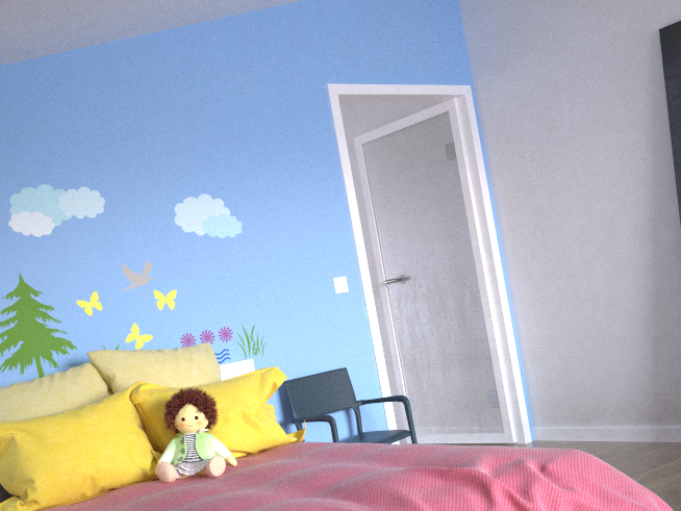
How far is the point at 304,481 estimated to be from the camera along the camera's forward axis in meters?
2.71

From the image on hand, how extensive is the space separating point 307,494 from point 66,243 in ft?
6.16

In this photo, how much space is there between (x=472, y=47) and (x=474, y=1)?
0.83 ft

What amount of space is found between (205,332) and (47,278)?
2.46ft

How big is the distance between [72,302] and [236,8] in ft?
5.29

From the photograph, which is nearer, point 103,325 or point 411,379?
point 103,325

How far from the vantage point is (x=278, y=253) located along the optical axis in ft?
14.9

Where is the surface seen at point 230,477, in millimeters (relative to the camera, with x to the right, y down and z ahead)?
(-368, 741, 3050)

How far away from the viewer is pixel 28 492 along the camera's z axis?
305 cm

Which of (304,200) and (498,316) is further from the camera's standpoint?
(498,316)

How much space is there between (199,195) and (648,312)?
7.61 ft

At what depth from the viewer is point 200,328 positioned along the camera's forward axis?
13.9 feet

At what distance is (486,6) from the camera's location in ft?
17.6

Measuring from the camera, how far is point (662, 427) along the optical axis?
465 cm

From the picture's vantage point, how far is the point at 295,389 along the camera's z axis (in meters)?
4.39

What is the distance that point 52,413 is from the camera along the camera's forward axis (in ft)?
11.3

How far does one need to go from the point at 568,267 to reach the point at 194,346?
6.98 ft

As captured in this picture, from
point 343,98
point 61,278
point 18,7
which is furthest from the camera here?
point 343,98

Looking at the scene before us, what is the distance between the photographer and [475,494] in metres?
2.35

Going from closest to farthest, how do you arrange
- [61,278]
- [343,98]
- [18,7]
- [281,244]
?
[18,7], [61,278], [281,244], [343,98]

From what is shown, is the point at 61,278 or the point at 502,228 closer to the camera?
the point at 61,278

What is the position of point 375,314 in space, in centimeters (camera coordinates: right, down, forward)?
(18, 31, 482)

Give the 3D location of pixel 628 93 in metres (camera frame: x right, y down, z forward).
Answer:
(1.44, -0.81, 4.65)
